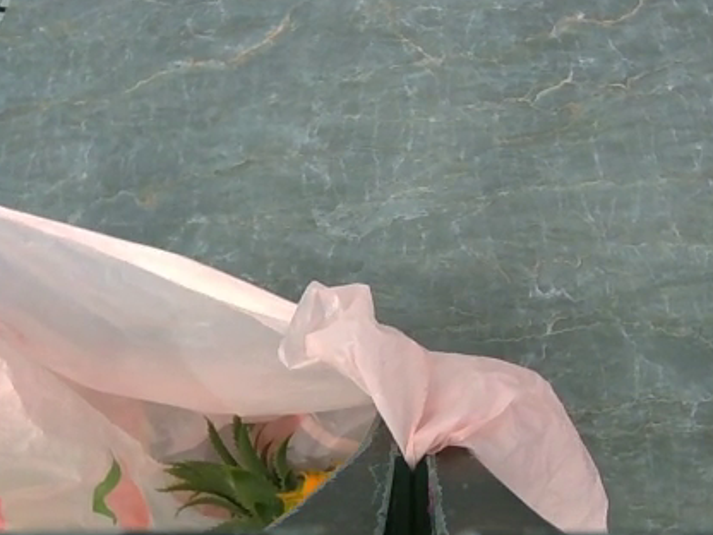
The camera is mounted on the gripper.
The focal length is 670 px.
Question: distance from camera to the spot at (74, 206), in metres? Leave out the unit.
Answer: 0.664

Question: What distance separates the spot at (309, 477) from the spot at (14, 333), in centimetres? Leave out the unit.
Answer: 18.5

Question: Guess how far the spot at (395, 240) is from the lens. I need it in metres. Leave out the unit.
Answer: 0.554

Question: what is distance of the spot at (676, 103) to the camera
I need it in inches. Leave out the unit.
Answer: 20.7

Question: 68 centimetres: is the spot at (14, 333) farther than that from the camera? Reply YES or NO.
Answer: NO.

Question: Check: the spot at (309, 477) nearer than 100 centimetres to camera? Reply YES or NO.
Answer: YES.

